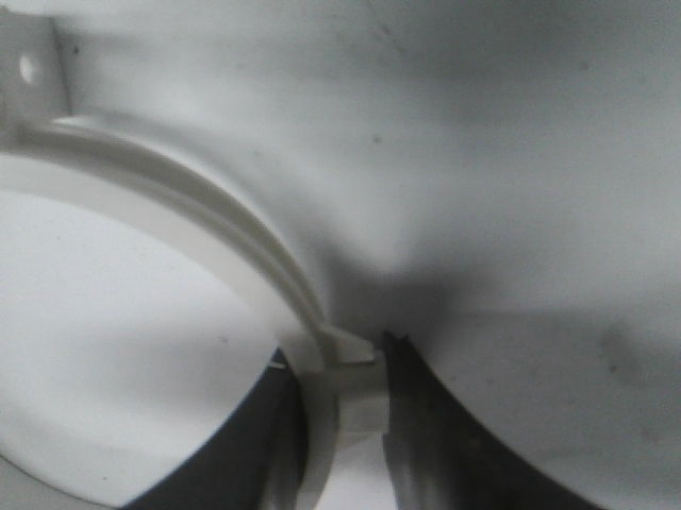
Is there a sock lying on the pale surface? No, there's no sock in view.
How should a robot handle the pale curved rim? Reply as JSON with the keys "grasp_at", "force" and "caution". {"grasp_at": "the small block-like tab on the outer edge of the rim, between the two dark fingers", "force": "gentle at first, since the material is unclear", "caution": "lift slowly and keep it level, because most of the rim extends away from the grip and may tilt"}
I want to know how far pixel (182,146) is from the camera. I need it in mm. The distance from the camera to pixel (182,146) is 115 millimeters.
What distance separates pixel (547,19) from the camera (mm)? The camera sees pixel (547,19) at a depth of 100 millimeters.
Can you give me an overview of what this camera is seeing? A pale, curved rim, like part of a large ring or round frame, sweeps through the left side of the view, with a small block-like tab on its edge. Dark, blurry gripper fingers reach in from the bottom around that tab. Behind it is a plain grey-white surface with soft shadows and a few small dark specks.
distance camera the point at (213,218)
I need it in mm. Along the camera's viewing axis, the point at (213,218) is 91 millimeters out.
